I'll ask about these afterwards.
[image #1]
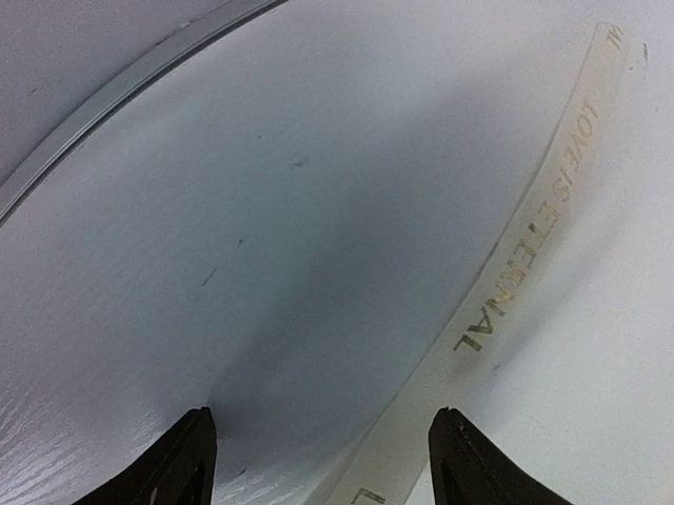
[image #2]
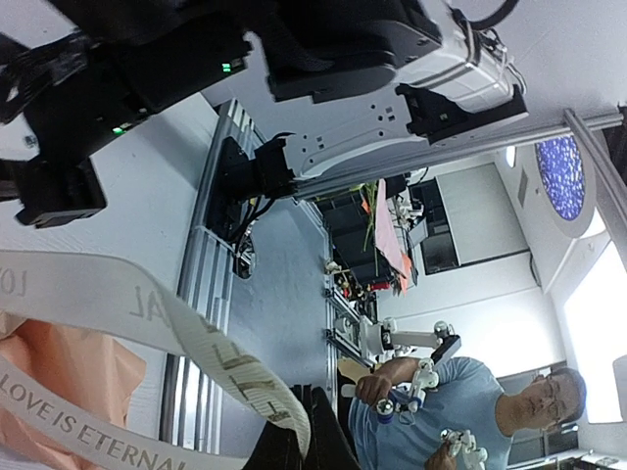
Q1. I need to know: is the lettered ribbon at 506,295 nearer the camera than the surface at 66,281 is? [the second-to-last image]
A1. No.

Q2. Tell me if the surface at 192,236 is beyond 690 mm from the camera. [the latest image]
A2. No.

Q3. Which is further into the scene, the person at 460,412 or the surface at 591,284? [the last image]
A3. Between the person at 460,412 and the surface at 591,284, the one lying at greater depth is the surface at 591,284.

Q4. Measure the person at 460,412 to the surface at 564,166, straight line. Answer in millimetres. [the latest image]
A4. The direct distance between the person at 460,412 and the surface at 564,166 works out to 2741 mm.

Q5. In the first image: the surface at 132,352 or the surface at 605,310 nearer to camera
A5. Between the surface at 132,352 and the surface at 605,310, the one more in the foreground is the surface at 132,352.

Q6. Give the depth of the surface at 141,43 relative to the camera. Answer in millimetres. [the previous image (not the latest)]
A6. The distance between the lens and the surface at 141,43 is 93 mm.

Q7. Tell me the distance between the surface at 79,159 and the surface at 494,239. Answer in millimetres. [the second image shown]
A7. The vector from the surface at 79,159 to the surface at 494,239 has a length of 5534 mm.

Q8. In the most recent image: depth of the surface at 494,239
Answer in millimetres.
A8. The distance from the camera to the surface at 494,239 comes out to 4713 mm.

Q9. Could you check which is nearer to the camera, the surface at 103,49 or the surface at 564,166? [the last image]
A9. Of the surface at 103,49 and the surface at 564,166, the shallower in depth is the surface at 103,49.

